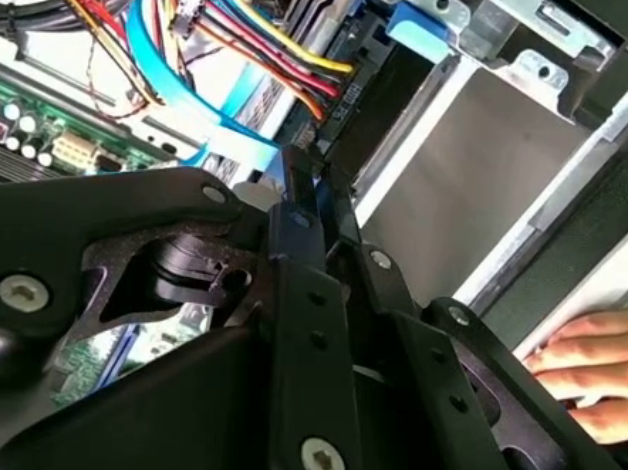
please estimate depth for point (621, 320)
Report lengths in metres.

0.41 metres

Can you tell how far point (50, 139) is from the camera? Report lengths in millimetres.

295 millimetres

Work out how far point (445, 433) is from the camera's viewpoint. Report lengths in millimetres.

80 millimetres

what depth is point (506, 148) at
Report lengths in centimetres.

23 centimetres

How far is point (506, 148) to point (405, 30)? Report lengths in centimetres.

10 centimetres

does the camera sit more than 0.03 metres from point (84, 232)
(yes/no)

yes

